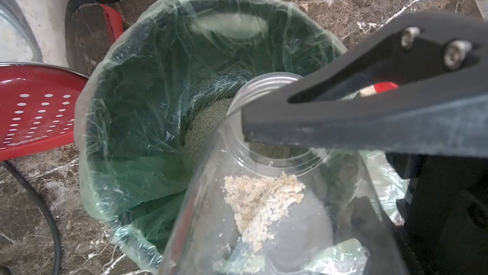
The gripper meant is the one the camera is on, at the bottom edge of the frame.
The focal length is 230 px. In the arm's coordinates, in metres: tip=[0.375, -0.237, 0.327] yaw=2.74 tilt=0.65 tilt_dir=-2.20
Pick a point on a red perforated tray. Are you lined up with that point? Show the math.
Red perforated tray: pixel (7, 117)
Going straight down, the gripper lands at: (247, 197)
Offset right in the picture ≈ -0.252 m
Offset up in the picture ≈ 0.091 m
Picture right, in the arm's axes = (cos(yaw), sin(yaw)) = (cos(2.74), sin(2.74)) = (-0.920, 0.391)
Picture up, in the arm's axes = (-sin(yaw), cos(yaw)) = (-0.391, -0.920)
Move = offset right × picture right + offset up × picture up = -0.252 × (-0.920, 0.391) + 0.091 × (-0.391, -0.920) = (0.196, -0.182) m
New position = tip + move = (0.375, -0.237) + (0.196, -0.182) = (0.571, -0.419) m
Length of the move = √(0.196² + (-0.182)²) = 0.267 m
Lined up (within 0.02 m)? 0.267 ≥ 0.02, so no
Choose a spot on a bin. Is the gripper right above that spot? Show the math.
Bin: pixel (134, 128)
Going straight down, the gripper lands at: (247, 197)
Offset right in the picture ≈ -0.102 m
Offset up in the picture ≈ 0.071 m
Picture right, in the arm's axes = (cos(yaw), sin(yaw)) = (cos(2.74), sin(2.74)) = (-0.920, 0.391)
Picture up, in the arm's axes = (-sin(yaw), cos(yaw)) = (-0.391, -0.920)
Move = offset right × picture right + offset up × picture up = -0.102 × (-0.920, 0.391) + 0.071 × (-0.391, -0.920) = (0.066, -0.105) m
New position = tip + move = (0.375, -0.237) + (0.066, -0.105) = (0.441, -0.342) m
Length of the move = √(0.066² + (-0.105)²) = 0.124 m
Lined up (within 0.02 m)? 0.124 ≥ 0.02, so no
